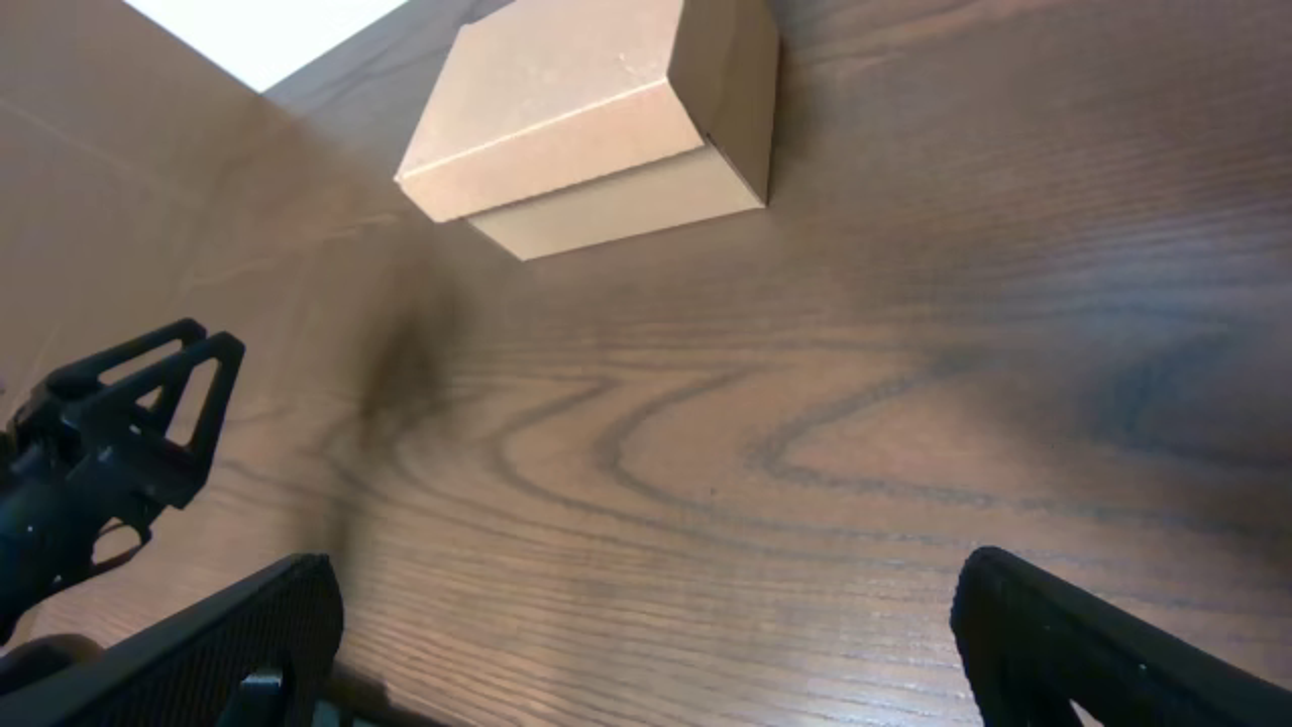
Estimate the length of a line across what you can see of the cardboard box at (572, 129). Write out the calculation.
True span ≈ 21.3 cm
Edge pixels: (416, 129), (770, 129)
Apparent span = 770 - 416 = 354 px
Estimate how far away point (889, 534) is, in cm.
27.3
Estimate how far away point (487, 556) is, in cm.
39.6
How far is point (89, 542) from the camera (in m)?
0.325
